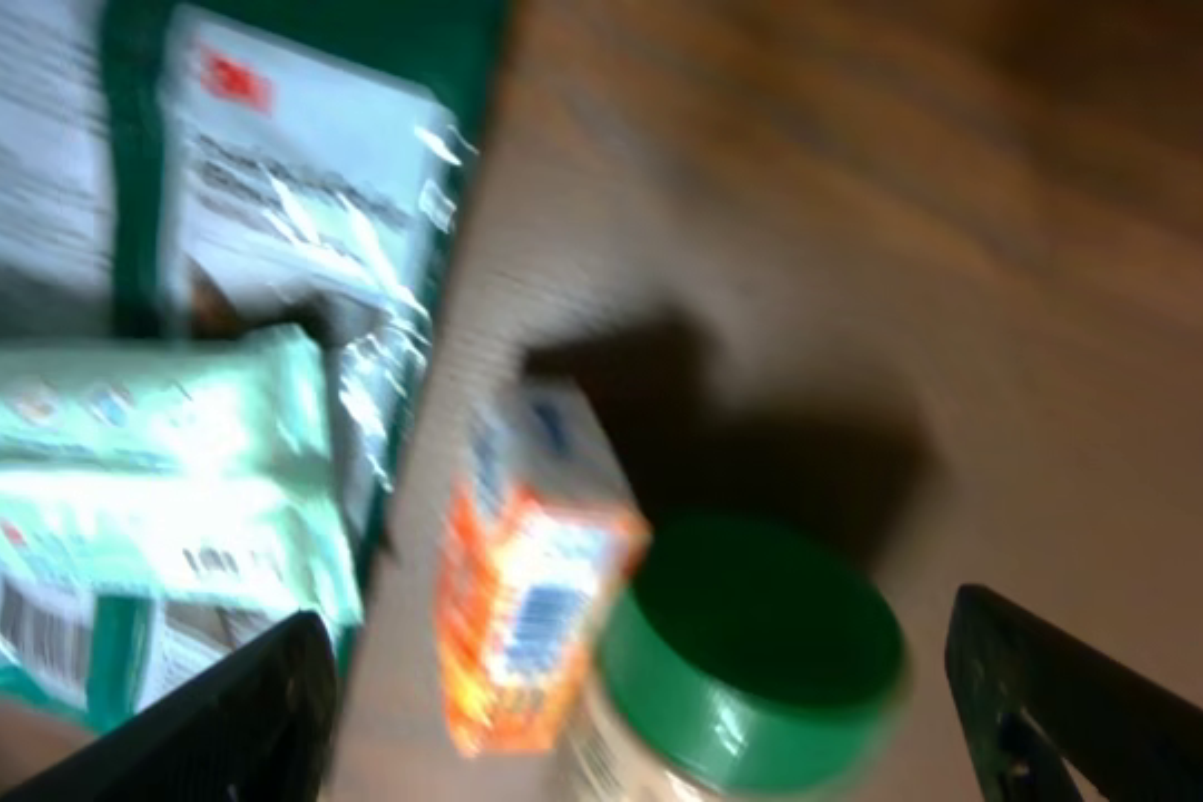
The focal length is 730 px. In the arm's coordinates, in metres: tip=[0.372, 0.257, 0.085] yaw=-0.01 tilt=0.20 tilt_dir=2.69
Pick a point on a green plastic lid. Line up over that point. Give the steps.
Green plastic lid: pixel (749, 647)
Spot straight below the gripper: (690, 412)
Error right in the picture ≈ 0.017 m
Error up in the picture ≈ -0.032 m
Picture right, in the arm's axes = (cos(yaw), sin(yaw)) = (cos(-0.01), sin(-0.01)) = (1.000, -0.010)
Picture up, in the arm's axes = (-sin(yaw), cos(yaw)) = (0.010, 1.000)
Move = error right × picture right + error up × picture up = 0.017 × (1.000, -0.010) + (-0.032) × (0.010, 1.000) = (0.017, -0.032) m
New position = tip + move = (0.372, 0.257) + (0.017, -0.032) = (0.389, 0.225) m
Distance to move = √(0.017² + (-0.032)²) = 0.036 m
Already lined up (within 0.02 m)? 0.036 ≥ 0.02, so no
